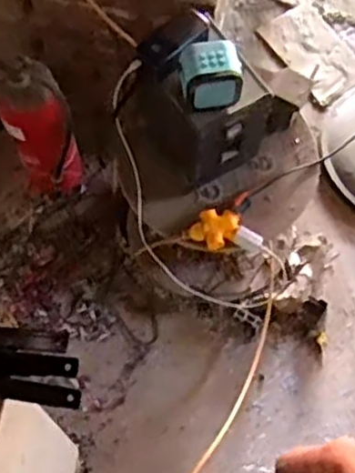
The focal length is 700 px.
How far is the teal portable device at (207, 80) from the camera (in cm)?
109.8
